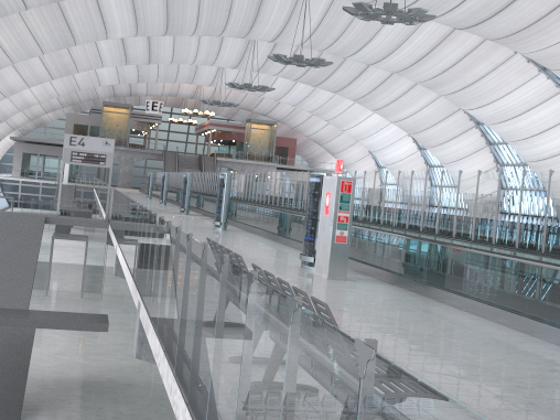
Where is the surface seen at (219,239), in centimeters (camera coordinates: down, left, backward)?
(79, 160, -2647)

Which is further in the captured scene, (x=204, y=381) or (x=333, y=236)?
(x=333, y=236)

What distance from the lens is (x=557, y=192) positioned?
48.7 feet

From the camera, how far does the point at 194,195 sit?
51.6 m

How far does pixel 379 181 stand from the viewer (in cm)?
2422

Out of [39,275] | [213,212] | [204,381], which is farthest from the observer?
[39,275]

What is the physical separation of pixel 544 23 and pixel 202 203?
765 inches

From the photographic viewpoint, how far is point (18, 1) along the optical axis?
150 ft

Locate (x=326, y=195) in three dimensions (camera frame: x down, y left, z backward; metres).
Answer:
(-0.26, -0.86, -17.73)

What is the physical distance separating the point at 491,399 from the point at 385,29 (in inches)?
2288

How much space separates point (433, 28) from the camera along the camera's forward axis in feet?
207

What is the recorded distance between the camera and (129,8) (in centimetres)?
6148

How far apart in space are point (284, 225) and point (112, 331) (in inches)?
626

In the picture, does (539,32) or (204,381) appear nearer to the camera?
(204,381)

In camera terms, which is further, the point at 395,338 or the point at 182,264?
the point at 395,338

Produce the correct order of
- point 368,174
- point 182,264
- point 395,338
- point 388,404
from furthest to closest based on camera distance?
point 368,174 > point 395,338 > point 182,264 > point 388,404

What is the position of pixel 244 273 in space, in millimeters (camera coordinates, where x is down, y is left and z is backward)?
(308, 170, -4753)

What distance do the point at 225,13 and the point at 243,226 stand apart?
3183 cm

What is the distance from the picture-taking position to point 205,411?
18.4 ft

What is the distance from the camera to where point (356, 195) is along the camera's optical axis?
2621cm

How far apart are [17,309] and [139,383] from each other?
745cm

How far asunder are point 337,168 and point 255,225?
49.0ft

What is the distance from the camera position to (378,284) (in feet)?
55.5
